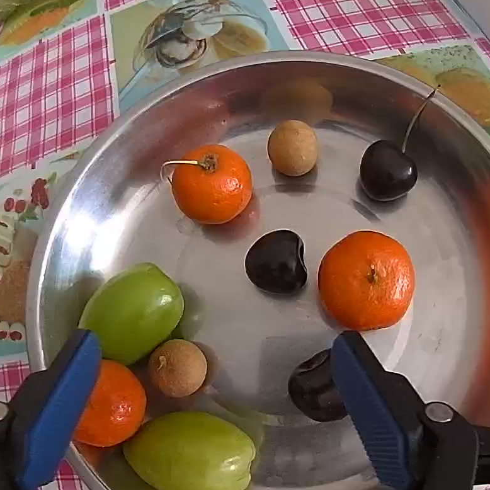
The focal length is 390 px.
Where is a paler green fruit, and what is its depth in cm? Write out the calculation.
Position in the image: (133, 313)
Edge pixels: (106, 281), (159, 343)
Apparent size = √((159 − 106)² + (343 − 281)²) = 82 px
Actual size ≈ 3.4 cm
Distance from the camera = focal length × actual size / apparent size = 390 × 3.4 / 82 = 16.2 cm
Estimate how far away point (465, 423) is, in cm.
6.0
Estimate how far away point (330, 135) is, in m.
0.190
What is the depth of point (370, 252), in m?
0.136
